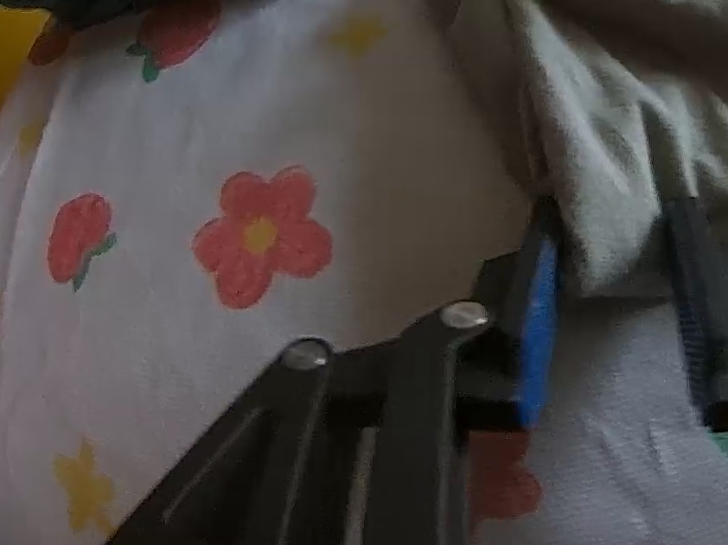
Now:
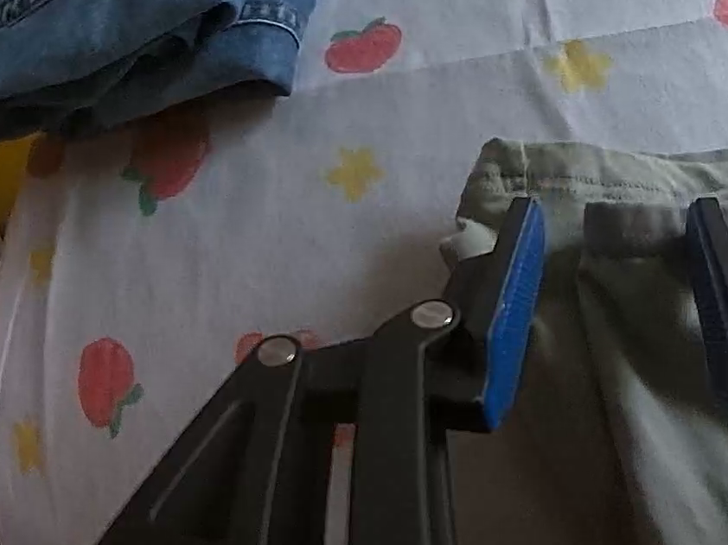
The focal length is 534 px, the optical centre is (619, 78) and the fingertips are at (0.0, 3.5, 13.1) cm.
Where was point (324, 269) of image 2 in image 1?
[324, 113]
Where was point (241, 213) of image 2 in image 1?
[245, 72]
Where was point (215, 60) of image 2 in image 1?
out of view
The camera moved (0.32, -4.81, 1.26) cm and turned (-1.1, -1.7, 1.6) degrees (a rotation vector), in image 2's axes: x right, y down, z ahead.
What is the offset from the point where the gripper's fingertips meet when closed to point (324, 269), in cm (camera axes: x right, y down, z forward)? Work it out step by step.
In image 1: (324, 113)
Lens distortion: too large to triangulate
Estimated depth: about 13.7 cm
Right of the camera: about -9.0 cm
Down from the camera: about 5.8 cm
From the fingertips = (right, down, depth) - fingertips = (-9.0, 5.8, 13.7) - (0.0, 3.5, 13.1) = (-9.0, 2.3, 0.6) cm
Is that point where the fingertips would close? no
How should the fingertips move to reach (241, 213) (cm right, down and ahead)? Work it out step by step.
In image 1: (245, 72)
Lens distortion: too large to triangulate
Estimated depth: about 14.4 cm
Right of the camera: about -12.9 cm
Down from the camera: about 4.6 cm
From the fingertips = (right, down, depth) - fingertips = (-12.9, 4.6, 14.4) - (0.0, 3.5, 13.1) = (-12.9, 1.1, 1.3) cm
Is that point where the fingertips would close? no
